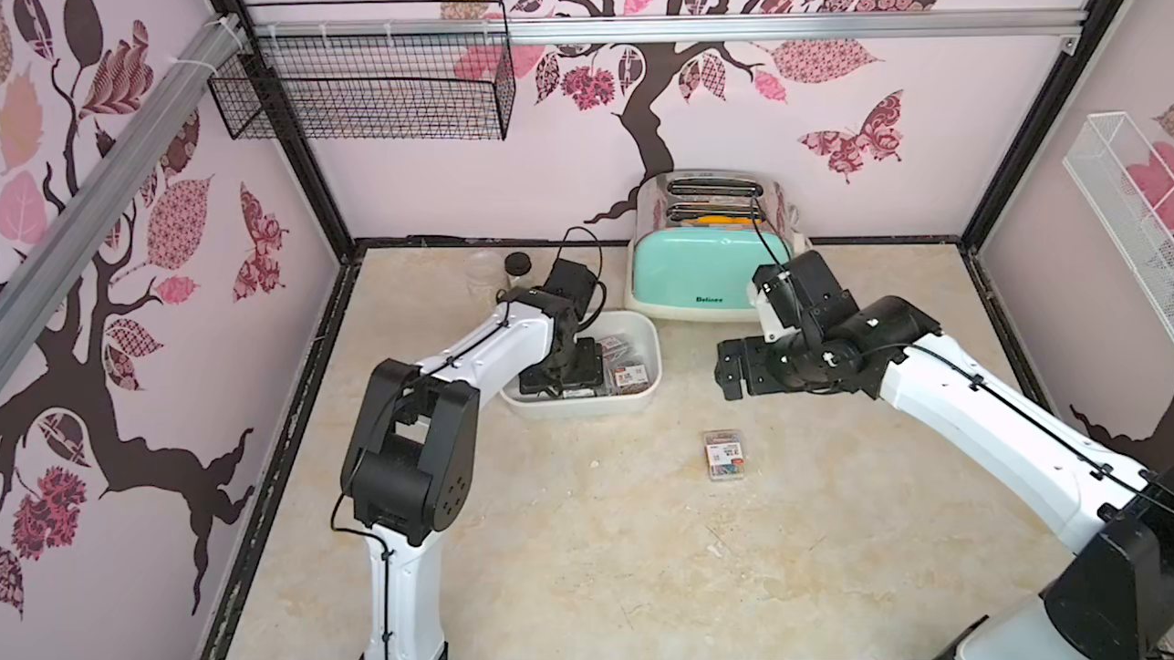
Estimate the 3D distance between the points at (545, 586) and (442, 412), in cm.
42.1
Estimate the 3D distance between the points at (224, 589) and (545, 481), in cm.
45.2
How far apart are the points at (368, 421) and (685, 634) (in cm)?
49.6
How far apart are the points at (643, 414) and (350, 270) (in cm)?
63.5
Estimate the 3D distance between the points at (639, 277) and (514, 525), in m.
0.413
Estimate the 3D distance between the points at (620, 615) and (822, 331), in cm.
46.3
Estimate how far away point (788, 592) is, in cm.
84.1
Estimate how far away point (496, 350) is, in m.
0.628
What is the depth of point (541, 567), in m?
0.866
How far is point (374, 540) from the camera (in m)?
0.557
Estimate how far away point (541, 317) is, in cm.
70.0
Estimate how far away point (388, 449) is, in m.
0.554
